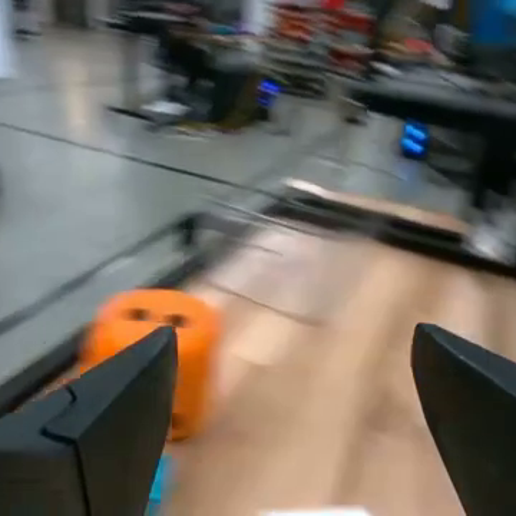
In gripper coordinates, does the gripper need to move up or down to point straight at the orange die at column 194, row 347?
It's down.
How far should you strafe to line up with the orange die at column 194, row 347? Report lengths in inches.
2.1 inches to the left, roughly.
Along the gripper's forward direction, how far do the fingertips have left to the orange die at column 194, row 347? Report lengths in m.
Estimated 0.176 metres.
